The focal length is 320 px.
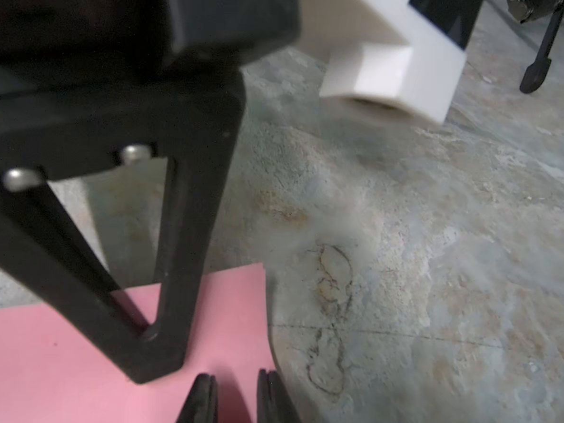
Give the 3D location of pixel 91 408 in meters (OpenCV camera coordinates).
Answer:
(-0.056, 0.054, 0.086)

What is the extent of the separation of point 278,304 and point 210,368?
34mm

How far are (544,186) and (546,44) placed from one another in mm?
135

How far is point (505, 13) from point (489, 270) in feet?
1.098

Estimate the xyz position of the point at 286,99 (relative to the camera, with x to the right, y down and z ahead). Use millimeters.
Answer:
(1, -62, 196)

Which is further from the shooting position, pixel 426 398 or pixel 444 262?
pixel 444 262

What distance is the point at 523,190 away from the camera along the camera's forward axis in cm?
20.6

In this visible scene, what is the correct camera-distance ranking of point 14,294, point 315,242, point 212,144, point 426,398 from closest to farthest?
point 212,144, point 14,294, point 426,398, point 315,242

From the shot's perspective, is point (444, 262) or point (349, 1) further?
point (444, 262)

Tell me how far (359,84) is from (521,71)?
0.926 feet

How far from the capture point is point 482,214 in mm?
184

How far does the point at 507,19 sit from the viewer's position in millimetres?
369

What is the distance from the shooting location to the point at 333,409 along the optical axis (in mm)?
108

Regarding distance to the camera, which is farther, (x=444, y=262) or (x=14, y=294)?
(x=444, y=262)

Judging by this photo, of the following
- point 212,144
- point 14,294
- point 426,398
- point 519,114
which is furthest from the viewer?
point 519,114

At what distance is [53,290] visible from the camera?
65 mm

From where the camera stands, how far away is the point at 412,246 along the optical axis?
0.159 m

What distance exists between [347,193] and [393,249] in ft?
0.105

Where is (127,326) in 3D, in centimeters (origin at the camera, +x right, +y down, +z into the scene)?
(-4.1, 2.8, 7.9)

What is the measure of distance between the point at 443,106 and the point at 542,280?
0.376 ft

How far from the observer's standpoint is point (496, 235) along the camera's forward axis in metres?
0.178

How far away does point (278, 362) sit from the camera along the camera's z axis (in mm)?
111

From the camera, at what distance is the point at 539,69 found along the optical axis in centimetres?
27.6
